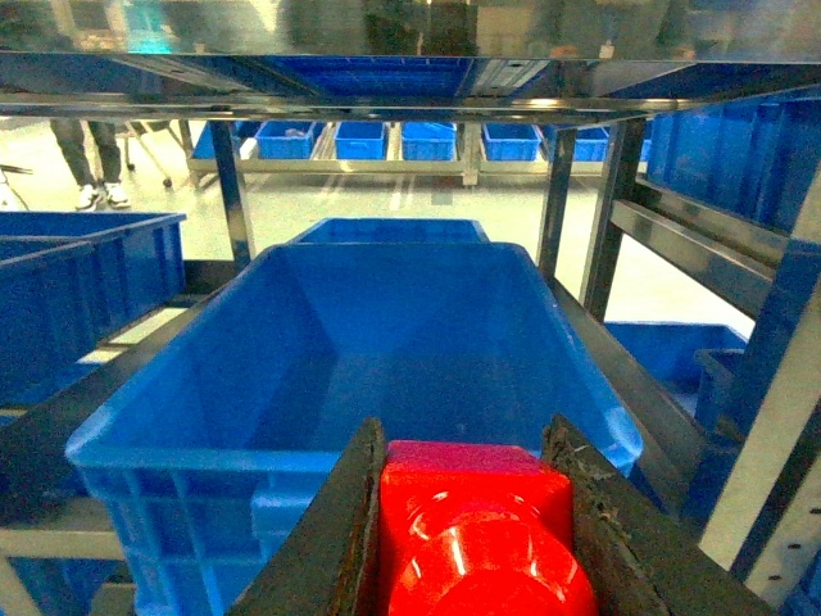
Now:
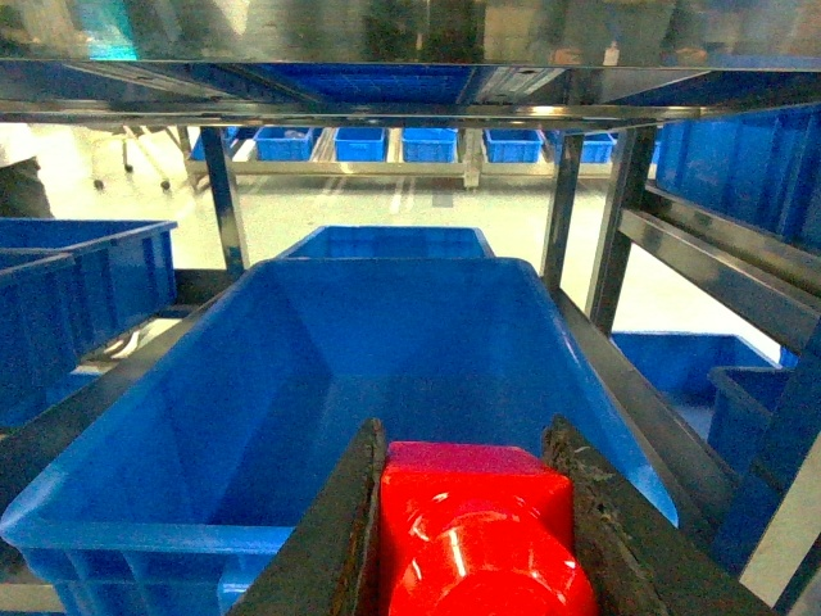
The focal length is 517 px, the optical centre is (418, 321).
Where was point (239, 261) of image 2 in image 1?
[246, 252]
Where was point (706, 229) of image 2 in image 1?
[692, 218]
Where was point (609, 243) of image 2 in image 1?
[602, 233]
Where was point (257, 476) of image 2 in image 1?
[270, 441]
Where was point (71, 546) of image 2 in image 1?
[127, 465]
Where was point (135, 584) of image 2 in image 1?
[179, 501]
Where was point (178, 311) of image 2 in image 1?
[186, 300]
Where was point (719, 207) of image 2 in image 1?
[704, 197]
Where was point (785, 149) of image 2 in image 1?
[763, 141]
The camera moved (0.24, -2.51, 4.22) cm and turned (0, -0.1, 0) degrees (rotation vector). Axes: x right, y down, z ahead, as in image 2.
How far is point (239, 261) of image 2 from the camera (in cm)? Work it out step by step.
Same point in image 1: (246, 252)
Lens distortion: small
With the camera's turn undone = (246, 252) rotated by (0, 0.1, 0) degrees = (247, 252)
Parallax in y = 252 - 261 = -9 px, too small to triangulate
Depth ≈ 108.4 cm
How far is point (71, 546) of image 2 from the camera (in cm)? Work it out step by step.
Same point in image 1: (127, 465)
Lens distortion: small
With the camera's turn undone = (127, 465) rotated by (0, 0.1, 0) degrees = (128, 465)
Parallax in y = 465 - 546 = -81 px
Pixels from centre = 465 - 321 = 144 px
Depth = (focal length × move down - pixels from centre × move ahead) / parallax = (517 × (-2.51) - 144 × 4.22) / (-81) = (-1297.67 - 607.68) / (-81) = -1905.35 / (-81) = 23.5 cm
